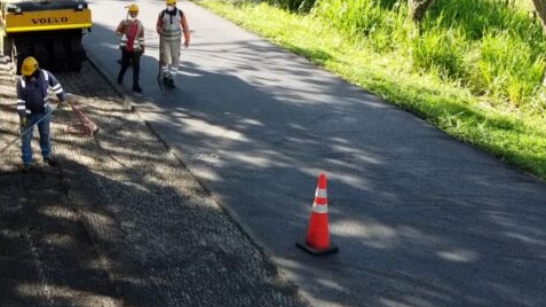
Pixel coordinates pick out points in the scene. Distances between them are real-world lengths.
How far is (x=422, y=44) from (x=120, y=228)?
9.65 m

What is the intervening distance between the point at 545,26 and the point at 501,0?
575 cm

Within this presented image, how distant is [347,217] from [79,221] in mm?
3077

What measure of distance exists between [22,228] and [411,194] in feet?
15.7

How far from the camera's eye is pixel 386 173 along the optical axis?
395 inches

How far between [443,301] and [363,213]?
6.11 ft

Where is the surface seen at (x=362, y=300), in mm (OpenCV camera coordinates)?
(792, 1346, 6971)

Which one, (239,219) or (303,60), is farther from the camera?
(303,60)

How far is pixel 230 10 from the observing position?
20477 mm

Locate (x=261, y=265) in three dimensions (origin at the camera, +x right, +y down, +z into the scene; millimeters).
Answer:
(-131, 1112, 7376)

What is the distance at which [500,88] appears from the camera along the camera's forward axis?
45.8ft

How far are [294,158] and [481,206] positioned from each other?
8.03ft

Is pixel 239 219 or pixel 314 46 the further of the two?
pixel 314 46

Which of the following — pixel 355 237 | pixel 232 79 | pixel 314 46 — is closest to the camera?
pixel 355 237

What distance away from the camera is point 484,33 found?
52.5 ft

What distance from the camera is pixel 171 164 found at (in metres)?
9.64

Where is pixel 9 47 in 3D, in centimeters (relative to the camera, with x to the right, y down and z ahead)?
(-492, -198, 1288)

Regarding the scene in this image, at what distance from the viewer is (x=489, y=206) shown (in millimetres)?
9270

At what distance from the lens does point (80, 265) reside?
701 cm

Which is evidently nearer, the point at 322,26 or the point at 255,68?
the point at 255,68

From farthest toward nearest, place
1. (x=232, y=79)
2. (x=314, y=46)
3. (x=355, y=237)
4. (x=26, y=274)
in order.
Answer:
(x=314, y=46) > (x=232, y=79) > (x=355, y=237) > (x=26, y=274)

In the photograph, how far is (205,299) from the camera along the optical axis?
21.9 feet

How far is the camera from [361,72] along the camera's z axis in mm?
14819
